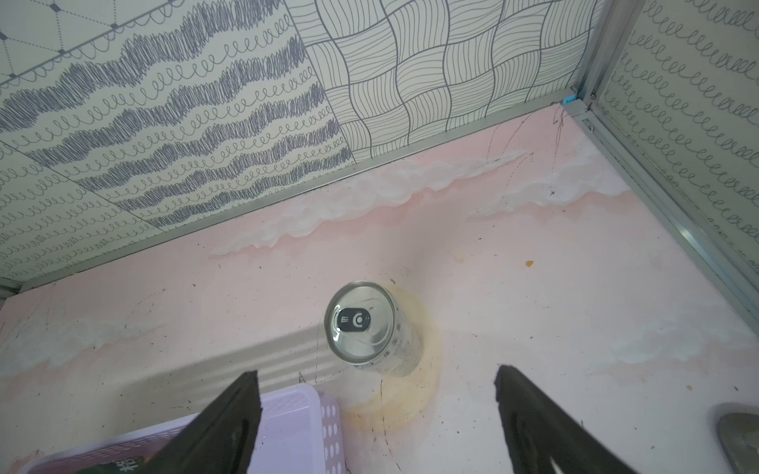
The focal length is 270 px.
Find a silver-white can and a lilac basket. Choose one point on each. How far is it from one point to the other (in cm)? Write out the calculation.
Silver-white can: pixel (372, 338), depth ≈ 18.2 cm
Lilac basket: pixel (299, 440), depth ≈ 29.1 cm
Offset across the image ≈ 16.7 cm
Depth offset = 29.1 − 18.2 = 10.9 cm
Distance = √(offset across the image² + depth offset²) = √(16.7² + 10.9²) = 19.9 cm
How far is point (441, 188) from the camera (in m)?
0.397
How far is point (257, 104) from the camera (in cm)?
36.8
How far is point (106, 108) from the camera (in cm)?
33.9
